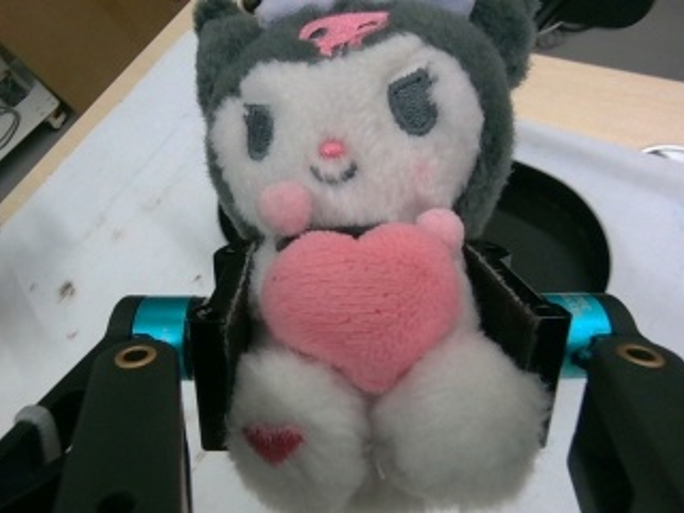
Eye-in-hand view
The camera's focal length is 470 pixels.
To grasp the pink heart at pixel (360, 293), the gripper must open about 1.1 inches.
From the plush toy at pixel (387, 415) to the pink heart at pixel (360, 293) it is 0.8 inches.
